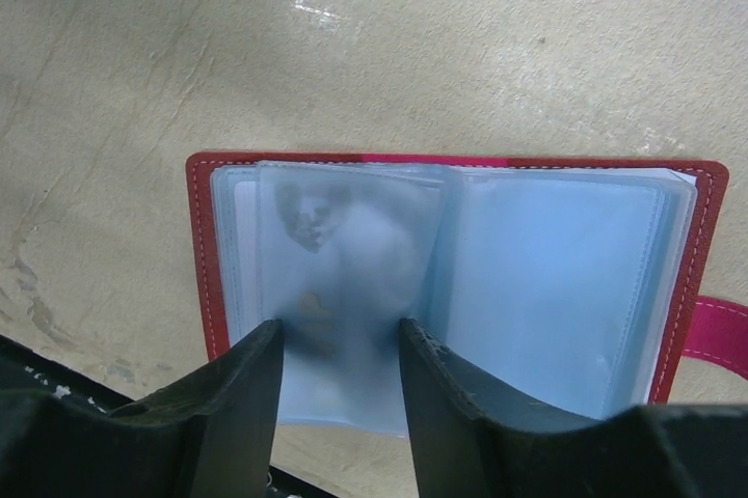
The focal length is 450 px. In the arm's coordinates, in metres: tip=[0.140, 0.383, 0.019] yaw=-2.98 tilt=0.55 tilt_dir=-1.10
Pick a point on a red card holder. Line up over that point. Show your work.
Red card holder: pixel (710, 171)
Spot straight below the gripper: (342, 332)
Error right in the image ≈ 0.103 m
Error up in the image ≈ 0.054 m
Image right, in the arm's axes = (cos(yaw), sin(yaw)) = (cos(-2.98), sin(-2.98)) = (-0.987, -0.161)
Image up, in the arm's axes = (-sin(yaw), cos(yaw)) = (0.161, -0.987)
Move = error right × image right + error up × image up = 0.103 × (-0.987, -0.161) + 0.054 × (0.161, -0.987) = (-0.093, -0.070) m
New position = tip + move = (0.140, 0.383) + (-0.093, -0.070) = (0.047, 0.313) m
Length of the move = √((-0.093)² + (-0.070)²) = 0.116 m
Already lined up (within 0.02 m)? 0.116 ≥ 0.02, so no
